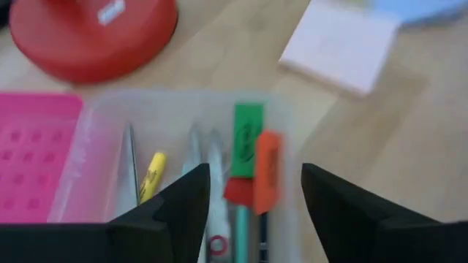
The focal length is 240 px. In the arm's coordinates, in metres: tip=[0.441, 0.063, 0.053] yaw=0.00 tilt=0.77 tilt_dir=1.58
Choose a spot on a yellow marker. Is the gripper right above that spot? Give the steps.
Yellow marker: pixel (150, 182)
Going straight down, the gripper lands at: (254, 188)
Error right in the picture ≈ -0.067 m
Error up in the picture ≈ 0.008 m
Picture right, in the arm's axes = (cos(yaw), sin(yaw)) = (cos(0.00), sin(0.00)) = (1.000, 0.000)
Picture up, in the arm's axes = (-sin(yaw), cos(yaw)) = (0.000, 1.000)
Move = error right * picture right + error up * picture up = -0.067 * (1.000, 0.000) + 0.008 * (0.000, 1.000) = (-0.067, 0.008) m
Target = tip + move = (0.441, 0.063) + (-0.067, 0.008) = (0.374, 0.071) m
Distance to move = sqrt((-0.067)^2 + 0.008^2) = 0.067 m
Lined up (within 0.02 m)? 0.067 >= 0.02, so no
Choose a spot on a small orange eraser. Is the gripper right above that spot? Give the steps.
Small orange eraser: pixel (268, 145)
Going straight down, the gripper lands at: (254, 188)
Error right in the picture ≈ 0.009 m
Error up in the picture ≈ 0.025 m
Picture right, in the arm's axes = (cos(yaw), sin(yaw)) = (cos(0.00), sin(0.00)) = (1.000, 0.000)
Picture up, in the arm's axes = (-sin(yaw), cos(yaw)) = (0.000, 1.000)
Move = error right * picture right + error up * picture up = 0.009 * (1.000, 0.000) + 0.025 * (0.000, 1.000) = (0.009, 0.025) m
Target = tip + move = (0.441, 0.063) + (0.009, 0.025) = (0.450, 0.088) m
Distance to move = sqrt(0.009^2 + 0.025^2) = 0.027 m
Lined up (within 0.02 m)? 0.027 >= 0.02, so no
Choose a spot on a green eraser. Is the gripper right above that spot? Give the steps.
Green eraser: pixel (249, 110)
Going straight down, the gripper lands at: (254, 188)
Error right in the picture ≈ -0.001 m
Error up in the picture ≈ 0.050 m
Picture right, in the arm's axes = (cos(yaw), sin(yaw)) = (cos(0.00), sin(0.00)) = (1.000, 0.000)
Picture up, in the arm's axes = (-sin(yaw), cos(yaw)) = (0.000, 1.000)
Move = error right * picture right + error up * picture up = -0.001 * (1.000, 0.000) + 0.050 * (0.000, 1.000) = (-0.001, 0.050) m
Target = tip + move = (0.441, 0.063) + (-0.001, 0.050) = (0.440, 0.113) m
Distance to move = sqrt((-0.001)^2 + 0.050^2) = 0.050 m
Lined up (within 0.02 m)? 0.050 >= 0.02, so no
